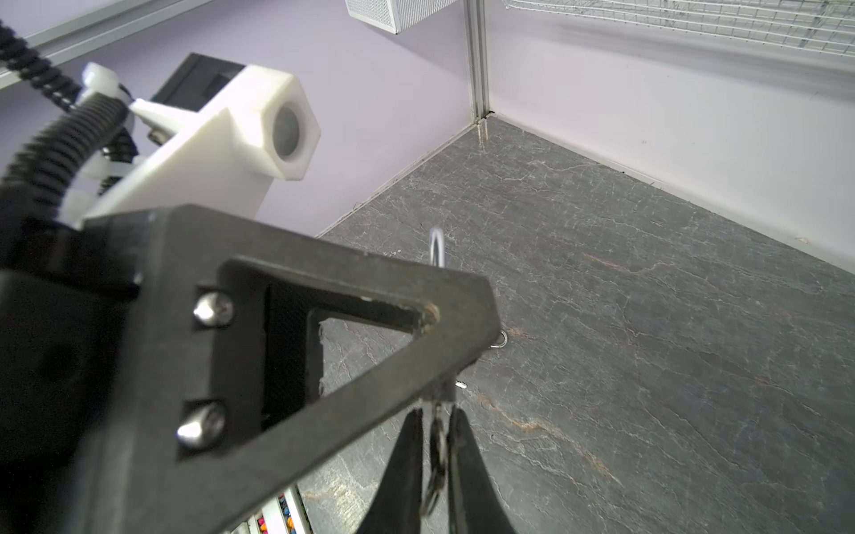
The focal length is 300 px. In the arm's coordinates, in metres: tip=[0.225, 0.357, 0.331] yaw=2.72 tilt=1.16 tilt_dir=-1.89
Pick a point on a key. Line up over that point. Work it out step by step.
Key: pixel (437, 439)
Spot straight below the gripper: (429, 428)
Offset right in the image ≈ 0.005 m
Offset up in the image ≈ -0.006 m
Image right, in the arm's axes = (cos(yaw), sin(yaw)) = (cos(2.72), sin(2.72)) = (-0.912, 0.409)
Image up, in the arm's axes = (-sin(yaw), cos(yaw)) = (-0.409, -0.912)
Move = offset right × image right + offset up × image up = 0.005 × (-0.912, 0.409) + (-0.006) × (-0.409, -0.912) = (-0.002, 0.008) m
Target = tip + move = (0.225, 0.357) + (-0.002, 0.008) = (0.223, 0.365) m
Distance to move = √((-0.002)² + 0.008²) = 0.008 m
Lined up to begin with (within 0.02 m)? 0.008 < 0.02, so yes
